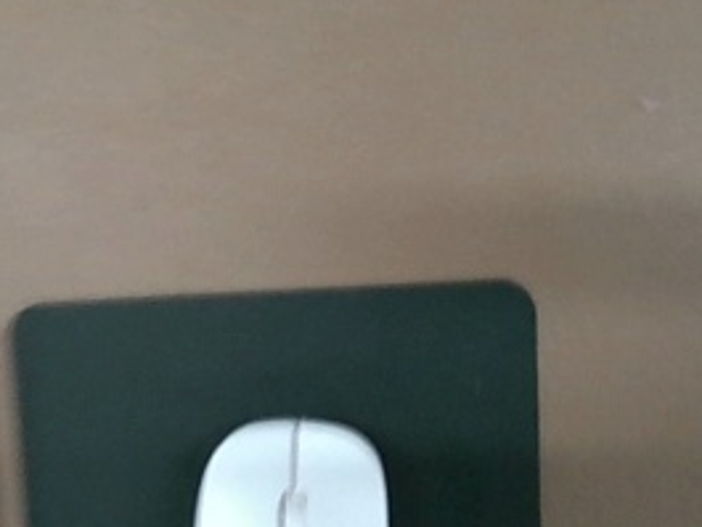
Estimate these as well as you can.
**Question:** What's the range from the camera to pixel (x=427, y=451)? I need it in centimeters. Digits only.
**Answer:** 31.9

**Question:** how far away is pixel (x=313, y=523) from the camera in this shot
I need it in centimeters. Digits only.
**Answer:** 30.5

**Question:** What's the depth of pixel (x=647, y=268) in this frame? I need it in centimeters. Digits only.
**Answer:** 31.9

**Question:** Checking: how far is pixel (x=247, y=27) from my camera right now? I need it in centimeters. Digits only.
**Answer:** 31.0

**Question:** Roughly how far is pixel (x=427, y=451) from pixel (x=647, y=268) in the actual scene? I need it in centimeters. Digits only.
**Answer:** 8.6

**Question:** Depth estimate for pixel (x=305, y=226), please. I need it in centimeters. Digits only.
**Answer:** 31.4

**Question:** How much is the distance from pixel (x=313, y=523) to pixel (x=618, y=72)? I need it in centimeters. Digits only.
**Answer:** 16.2

